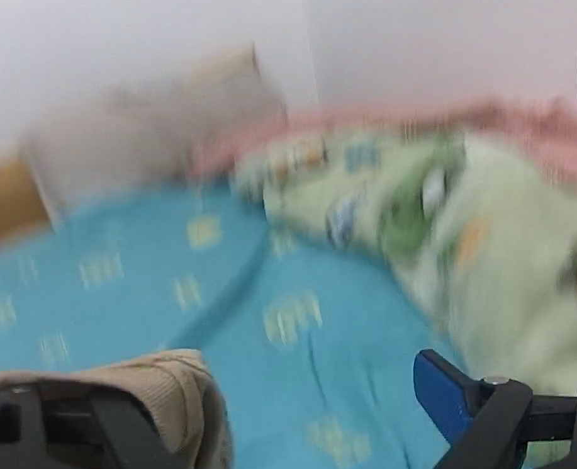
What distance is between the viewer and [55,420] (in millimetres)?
80

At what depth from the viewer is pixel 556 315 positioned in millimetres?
265

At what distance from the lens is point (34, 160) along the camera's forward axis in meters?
1.054

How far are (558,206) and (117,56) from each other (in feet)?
3.966

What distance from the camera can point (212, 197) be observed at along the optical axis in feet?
3.381

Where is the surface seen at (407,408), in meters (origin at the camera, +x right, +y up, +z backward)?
(0.102, -0.150, -0.374)

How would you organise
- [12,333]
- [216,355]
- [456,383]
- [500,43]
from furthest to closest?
[500,43], [12,333], [216,355], [456,383]

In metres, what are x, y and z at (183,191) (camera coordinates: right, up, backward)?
(-0.247, 0.101, -1.077)

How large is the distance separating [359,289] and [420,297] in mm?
107

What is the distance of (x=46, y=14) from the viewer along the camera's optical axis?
1084mm

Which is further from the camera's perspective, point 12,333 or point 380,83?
point 380,83

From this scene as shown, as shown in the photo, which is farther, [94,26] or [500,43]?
[94,26]

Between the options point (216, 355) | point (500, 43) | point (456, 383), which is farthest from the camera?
point (500, 43)

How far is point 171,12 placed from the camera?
3.983 ft

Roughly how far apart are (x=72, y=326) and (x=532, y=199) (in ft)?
1.910

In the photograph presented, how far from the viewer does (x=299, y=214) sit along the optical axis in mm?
731

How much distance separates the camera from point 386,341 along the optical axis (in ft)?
1.523

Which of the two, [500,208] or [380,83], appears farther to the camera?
[380,83]

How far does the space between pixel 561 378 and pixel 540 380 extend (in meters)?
0.015

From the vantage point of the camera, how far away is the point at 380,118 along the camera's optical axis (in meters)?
0.821

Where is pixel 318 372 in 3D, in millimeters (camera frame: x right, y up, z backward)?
(29, -139, -455)

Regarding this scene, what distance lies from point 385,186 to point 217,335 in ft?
0.962

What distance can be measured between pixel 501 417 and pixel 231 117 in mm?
1162
